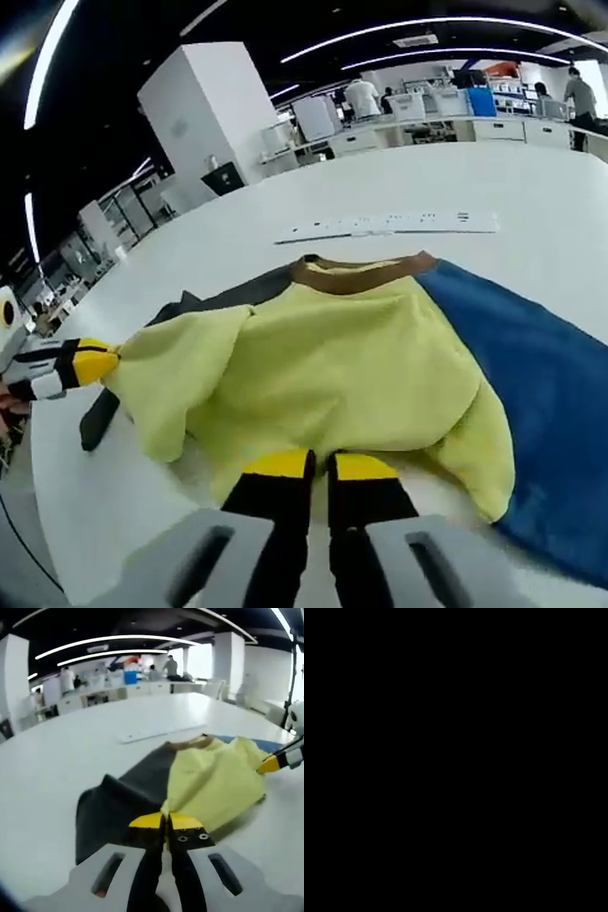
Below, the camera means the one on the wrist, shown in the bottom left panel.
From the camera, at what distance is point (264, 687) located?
254.1 centimetres

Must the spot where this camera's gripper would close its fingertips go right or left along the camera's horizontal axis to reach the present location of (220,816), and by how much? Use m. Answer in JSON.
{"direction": "right", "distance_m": 0.061}

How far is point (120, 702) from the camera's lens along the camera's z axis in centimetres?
75.9

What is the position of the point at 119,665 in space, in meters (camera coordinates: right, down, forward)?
(-1.439, -3.847, 4.415)

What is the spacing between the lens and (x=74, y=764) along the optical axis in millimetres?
284

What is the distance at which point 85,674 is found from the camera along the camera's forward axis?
4.50m

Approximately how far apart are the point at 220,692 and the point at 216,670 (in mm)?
2034

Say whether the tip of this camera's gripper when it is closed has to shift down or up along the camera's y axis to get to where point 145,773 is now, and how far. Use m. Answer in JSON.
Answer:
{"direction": "up", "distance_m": 0.023}

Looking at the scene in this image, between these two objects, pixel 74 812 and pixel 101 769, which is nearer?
pixel 74 812

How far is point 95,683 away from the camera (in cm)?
172.6

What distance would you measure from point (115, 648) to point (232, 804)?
6771 millimetres

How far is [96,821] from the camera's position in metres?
0.16

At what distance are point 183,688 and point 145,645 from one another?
3.82 meters

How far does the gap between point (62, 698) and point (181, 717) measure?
2.06 metres

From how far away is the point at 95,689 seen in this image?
5.835 feet

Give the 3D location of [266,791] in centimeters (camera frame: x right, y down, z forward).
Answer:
(21.1, 6.1, 17.9)

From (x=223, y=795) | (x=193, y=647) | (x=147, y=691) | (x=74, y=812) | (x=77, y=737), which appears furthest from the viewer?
(x=193, y=647)

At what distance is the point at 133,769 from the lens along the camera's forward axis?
0.26 meters

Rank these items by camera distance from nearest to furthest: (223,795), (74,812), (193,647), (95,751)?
(223,795)
(74,812)
(95,751)
(193,647)

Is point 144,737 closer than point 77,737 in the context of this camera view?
Yes

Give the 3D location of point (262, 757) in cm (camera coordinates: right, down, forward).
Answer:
(22.5, -0.4, 20.7)

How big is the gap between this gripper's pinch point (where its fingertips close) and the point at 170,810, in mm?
10

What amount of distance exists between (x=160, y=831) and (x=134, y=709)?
596mm

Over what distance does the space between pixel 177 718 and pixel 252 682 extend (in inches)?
177.61

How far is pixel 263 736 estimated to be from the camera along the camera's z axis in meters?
0.36

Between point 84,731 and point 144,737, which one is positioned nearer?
point 144,737

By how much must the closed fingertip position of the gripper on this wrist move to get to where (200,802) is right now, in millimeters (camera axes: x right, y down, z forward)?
(40, -4, 2)
